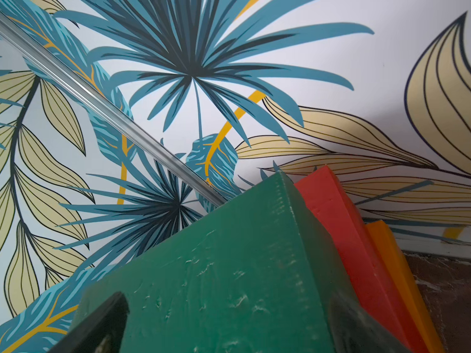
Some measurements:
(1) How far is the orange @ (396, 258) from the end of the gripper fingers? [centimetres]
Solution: Around 31.6 centimetres
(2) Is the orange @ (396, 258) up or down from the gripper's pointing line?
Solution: Down
